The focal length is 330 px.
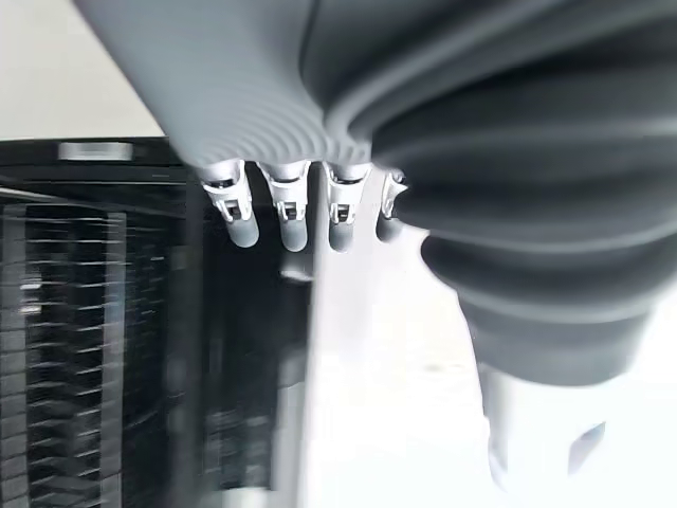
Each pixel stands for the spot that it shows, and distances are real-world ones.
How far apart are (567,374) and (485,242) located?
0.202 ft

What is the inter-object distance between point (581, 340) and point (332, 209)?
0.113 m

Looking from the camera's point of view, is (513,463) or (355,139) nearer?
(355,139)

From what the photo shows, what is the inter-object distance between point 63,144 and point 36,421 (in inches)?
11.73

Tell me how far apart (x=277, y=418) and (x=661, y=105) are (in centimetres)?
32.3

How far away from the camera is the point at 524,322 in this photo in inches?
3.60

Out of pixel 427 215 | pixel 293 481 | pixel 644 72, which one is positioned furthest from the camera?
pixel 293 481

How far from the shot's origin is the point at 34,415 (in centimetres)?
36.0

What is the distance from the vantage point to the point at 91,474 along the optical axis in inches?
14.34

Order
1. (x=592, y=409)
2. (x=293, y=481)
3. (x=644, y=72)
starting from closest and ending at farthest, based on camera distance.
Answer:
(x=644, y=72) < (x=592, y=409) < (x=293, y=481)

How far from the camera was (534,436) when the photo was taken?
138 millimetres

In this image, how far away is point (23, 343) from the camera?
350 mm

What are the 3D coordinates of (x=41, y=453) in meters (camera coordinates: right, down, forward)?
(-0.333, 0.201, 0.364)

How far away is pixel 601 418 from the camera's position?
0.438ft

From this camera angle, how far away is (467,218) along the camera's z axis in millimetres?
62

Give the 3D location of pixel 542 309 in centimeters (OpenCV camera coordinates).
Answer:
(4.5, 0.8, 7.4)

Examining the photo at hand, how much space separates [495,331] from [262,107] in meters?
0.086

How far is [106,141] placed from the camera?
293 millimetres

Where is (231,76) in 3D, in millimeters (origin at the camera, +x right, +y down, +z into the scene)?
(-19, -34, 58)

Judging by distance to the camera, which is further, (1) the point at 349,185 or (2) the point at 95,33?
(1) the point at 349,185

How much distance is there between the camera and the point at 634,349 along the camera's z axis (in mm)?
95

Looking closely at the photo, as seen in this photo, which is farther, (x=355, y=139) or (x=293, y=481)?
(x=293, y=481)

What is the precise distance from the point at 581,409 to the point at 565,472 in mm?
47
